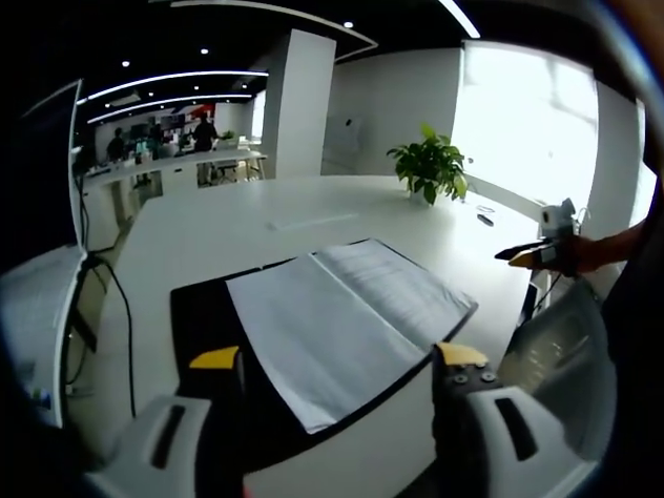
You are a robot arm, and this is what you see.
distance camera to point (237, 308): 31 cm.
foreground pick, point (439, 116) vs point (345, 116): Point (439, 116).
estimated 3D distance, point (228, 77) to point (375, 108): 456 cm.
